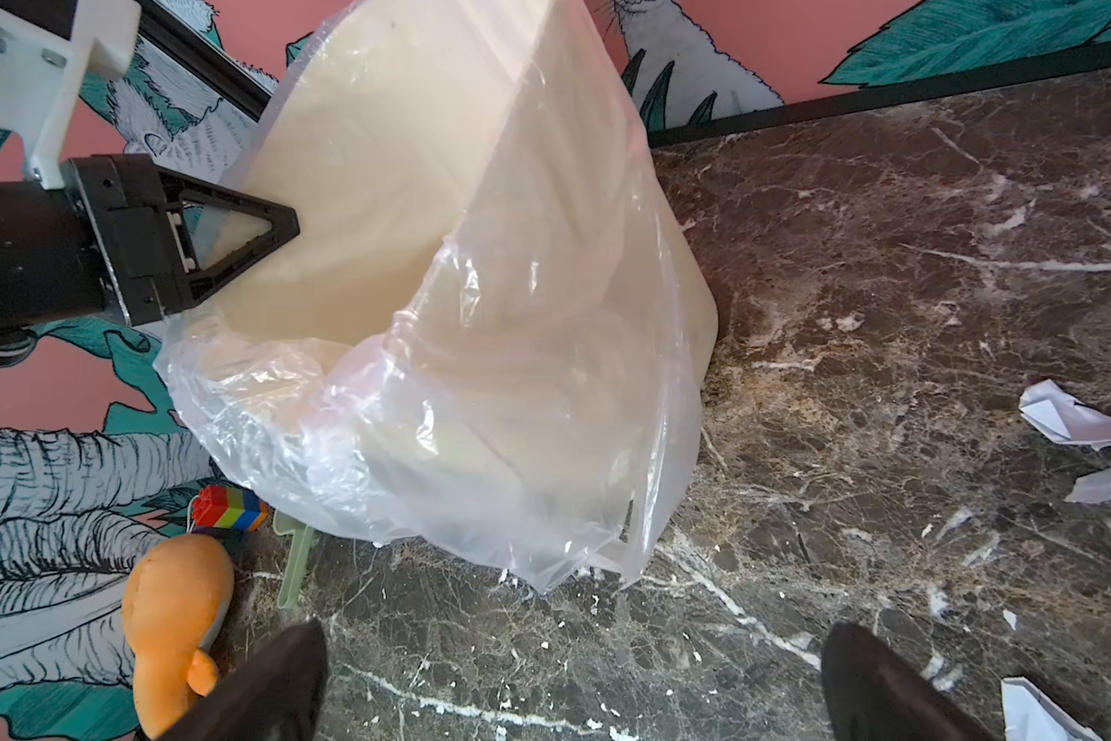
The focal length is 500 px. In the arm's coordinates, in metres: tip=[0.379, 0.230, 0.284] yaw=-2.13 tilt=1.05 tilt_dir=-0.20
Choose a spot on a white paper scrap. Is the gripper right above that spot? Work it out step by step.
White paper scrap: at (1073, 425)
Spot straight below the gripper: (801, 646)
Error right in the image ≈ 0.155 m
Error up in the image ≈ 0.096 m
Image right, in the arm's axes = (cos(yaw), sin(yaw)) = (cos(-2.13), sin(-2.13)) = (-0.531, -0.848)
Image up, in the arm's axes = (-sin(yaw), cos(yaw)) = (0.848, -0.531)
Move = error right · image right + error up · image up = 0.155 · (-0.531, -0.848) + 0.096 · (0.848, -0.531) = (-0.001, -0.182) m
Target = tip + move = (0.379, 0.230) + (-0.001, -0.182) = (0.378, 0.048) m
Length of the move = √((-0.001)² + (-0.182)²) = 0.182 m
Lined up (within 0.02 m)? 0.182 ≥ 0.02, so no
